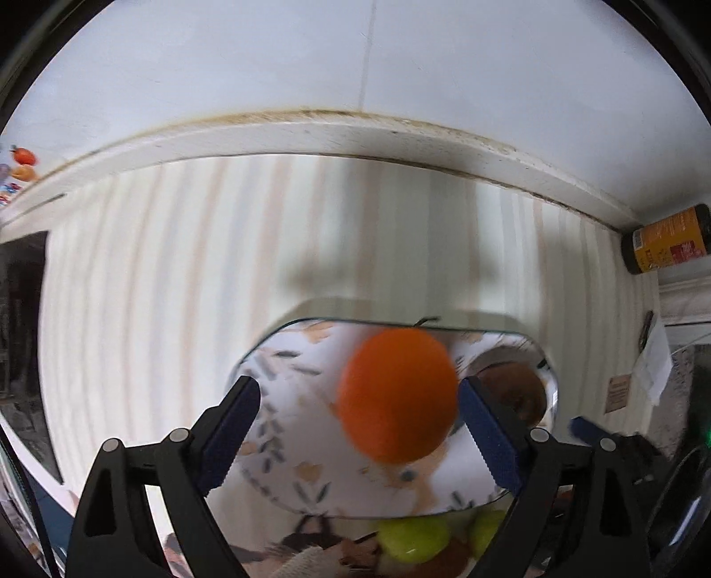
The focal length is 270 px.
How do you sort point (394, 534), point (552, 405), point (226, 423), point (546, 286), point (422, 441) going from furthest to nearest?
point (546, 286) → point (552, 405) → point (394, 534) → point (422, 441) → point (226, 423)

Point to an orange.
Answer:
(397, 395)

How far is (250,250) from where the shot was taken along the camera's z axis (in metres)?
0.212

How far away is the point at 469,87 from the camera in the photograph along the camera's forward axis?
0.454ft

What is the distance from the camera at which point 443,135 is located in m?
0.191

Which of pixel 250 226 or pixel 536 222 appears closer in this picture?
pixel 250 226

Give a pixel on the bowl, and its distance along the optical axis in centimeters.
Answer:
(284, 400), 19.3 centimeters

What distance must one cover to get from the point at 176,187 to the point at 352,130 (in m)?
0.179

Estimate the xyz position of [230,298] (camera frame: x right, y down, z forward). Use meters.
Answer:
(-0.104, -0.003, 0.207)

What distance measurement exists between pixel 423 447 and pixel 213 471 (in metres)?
0.113

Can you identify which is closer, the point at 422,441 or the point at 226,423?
the point at 226,423

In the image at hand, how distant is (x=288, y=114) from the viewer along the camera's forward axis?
18.1cm

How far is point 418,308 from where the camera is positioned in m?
0.218

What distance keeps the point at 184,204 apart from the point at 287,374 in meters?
0.185

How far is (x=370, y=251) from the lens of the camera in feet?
0.721

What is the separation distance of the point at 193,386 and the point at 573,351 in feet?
1.251

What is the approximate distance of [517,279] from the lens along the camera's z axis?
229mm

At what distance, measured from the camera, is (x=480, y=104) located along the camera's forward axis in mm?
153

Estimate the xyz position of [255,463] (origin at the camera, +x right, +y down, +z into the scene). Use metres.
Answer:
(-0.079, 0.124, 0.174)
